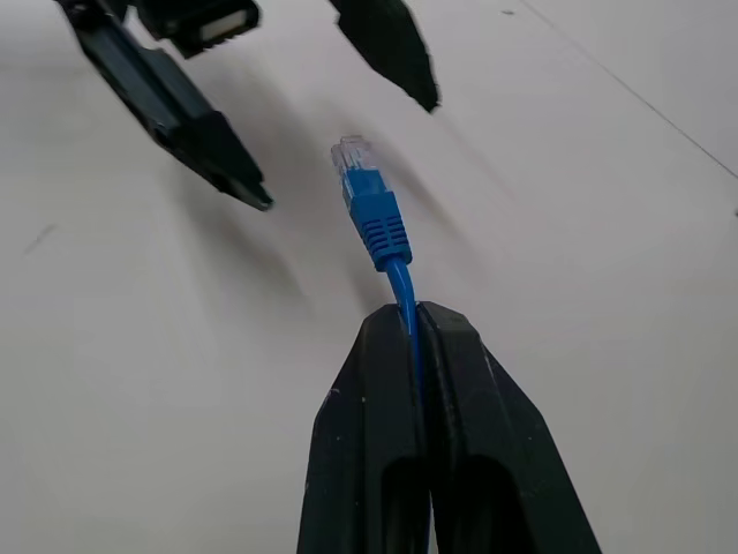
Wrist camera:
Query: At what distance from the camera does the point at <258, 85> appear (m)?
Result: Estimated at 0.235 meters.
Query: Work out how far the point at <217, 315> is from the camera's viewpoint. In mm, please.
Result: The point at <217, 315> sits about 159 millimeters away.
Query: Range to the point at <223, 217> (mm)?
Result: Its depth is about 183 millimeters.
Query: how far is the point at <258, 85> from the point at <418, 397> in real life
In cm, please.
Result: I'd say 21.4 centimeters.
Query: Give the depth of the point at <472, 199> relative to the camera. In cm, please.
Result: Depth: 21.1 centimeters.
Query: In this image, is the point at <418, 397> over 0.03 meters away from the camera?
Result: yes
